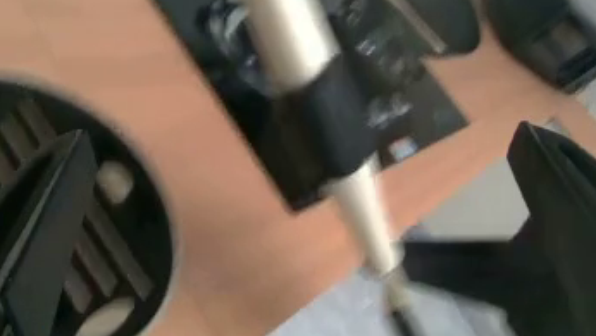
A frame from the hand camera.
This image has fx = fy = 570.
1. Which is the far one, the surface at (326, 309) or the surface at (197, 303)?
the surface at (326, 309)
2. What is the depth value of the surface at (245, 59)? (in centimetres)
about 81.8 centimeters
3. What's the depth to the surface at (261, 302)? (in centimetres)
about 59.0 centimeters
